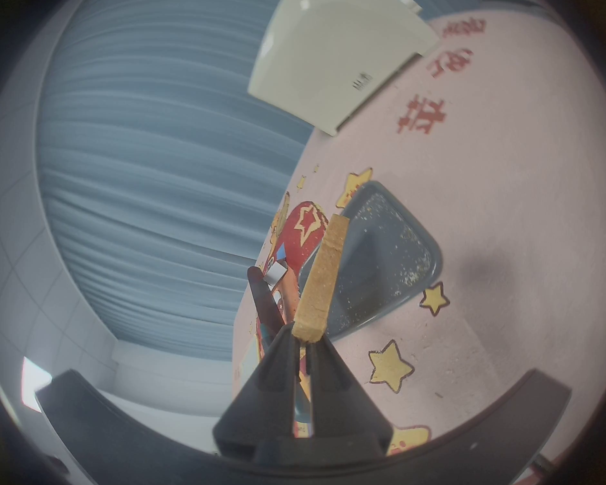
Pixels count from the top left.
**Question:** how far away is point [422, 204] from the camera in this shot
Round it.
**Answer:** About 10 centimetres.

**Question:** How far is point [205, 363] from me, looking through this camera? Round it.
**Answer:** About 259 centimetres.

**Question:** How far away does point [195, 267] sit from the point where this was shot? Round it.
**Answer:** About 117 centimetres.

**Question:** Please determine how far apart point [430, 195] and point [185, 281] are. Round it.
**Answer:** About 165 centimetres.

**Question:** How far off is point [185, 281] from whoever took this picture? Round it.
**Answer:** About 126 centimetres.

